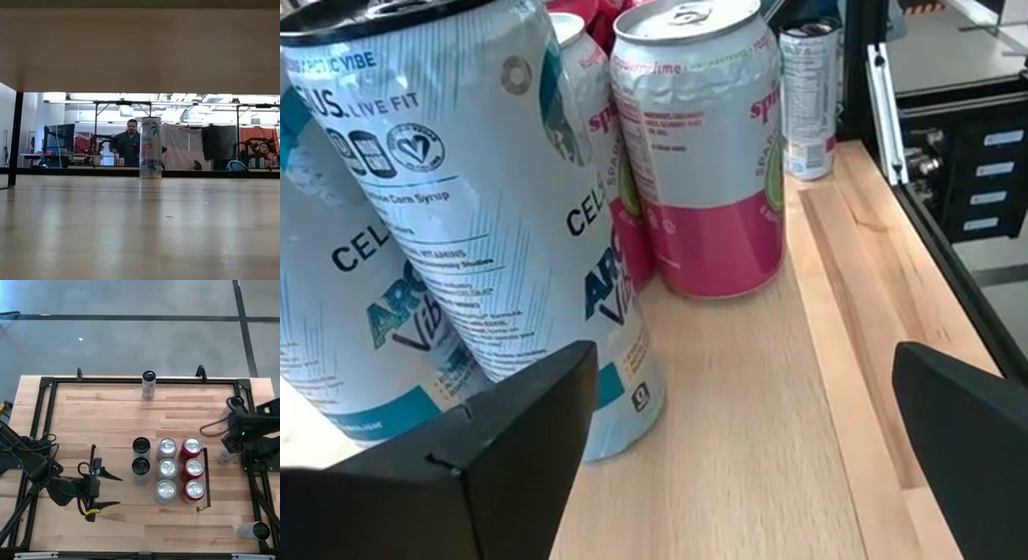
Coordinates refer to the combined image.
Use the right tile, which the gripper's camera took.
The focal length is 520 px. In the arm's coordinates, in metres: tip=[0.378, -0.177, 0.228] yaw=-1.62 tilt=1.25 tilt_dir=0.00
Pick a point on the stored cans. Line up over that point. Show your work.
Stored cans: pixel (462, 193)
Where the gripper would land: (773, 550)
Offset right in the picture ≈ -0.058 m
Offset up in the picture ≈ 0.026 m
Picture right, in the arm's axes = (cos(yaw), sin(yaw)) = (cos(-1.62), sin(-1.62)) = (-0.049, -0.999)
Picture up, in the arm's axes = (-sin(yaw), cos(yaw)) = (0.999, -0.049)
Move = offset right × picture right + offset up × picture up = -0.058 × (-0.049, -0.999) + 0.026 × (0.999, -0.049) = (0.029, 0.057) m
Goal = tip + move = (0.378, -0.177) + (0.029, 0.057) = (0.407, -0.120) m
Length of the move = √(0.029² + 0.057²) = 0.064 m
Lined up already (within 0.02 m)? 0.064 ≥ 0.02, so no
